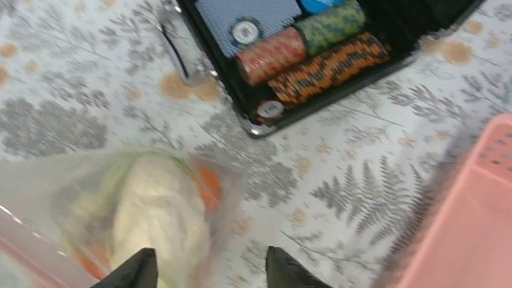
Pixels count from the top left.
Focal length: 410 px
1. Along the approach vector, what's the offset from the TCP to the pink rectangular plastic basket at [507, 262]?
13.5 centimeters
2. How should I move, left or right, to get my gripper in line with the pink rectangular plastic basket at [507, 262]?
Right
